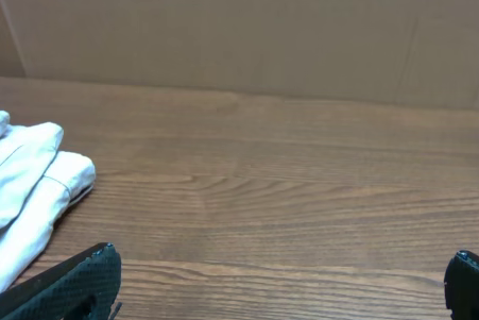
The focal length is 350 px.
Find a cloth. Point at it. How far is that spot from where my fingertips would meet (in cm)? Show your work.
Where the fingertips would meet: pixel (282, 263), depth: about 9.5 cm
Cloth: pixel (12, 247), depth: about 26.6 cm
Ahead = object depth - fingertip depth = 26.6 - 9.5 = 17.1 cm
Right of the fingertips: about -21.2 cm
Down from the fingertips: about 4.9 cm
Straight-line distance = sqrt(ahead^2 + right^2 + down^2) = sqrt(17.1^2 + (-21.2)^2 + 4.9^2) = 27.7 cm
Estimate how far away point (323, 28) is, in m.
0.562
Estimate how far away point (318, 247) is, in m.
0.321
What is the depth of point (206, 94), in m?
0.601
